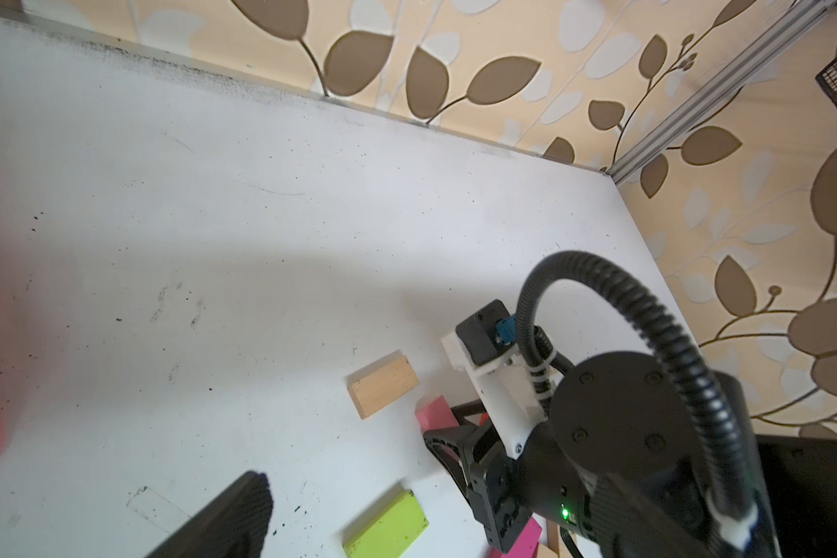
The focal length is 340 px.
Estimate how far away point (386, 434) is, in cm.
29.4
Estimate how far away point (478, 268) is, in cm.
43.5
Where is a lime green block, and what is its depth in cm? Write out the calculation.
Pixel: (373, 550)
Endpoints: (373, 522), (401, 554)
Apparent size = sqrt((401 - 373)**2 + (554 - 522)**2) = 43 px
Real size ~ 3.1 cm
Distance = focal length * real size / apparent size = 340 * 3.1 / 43 = 24.5 cm
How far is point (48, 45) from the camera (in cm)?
29.4
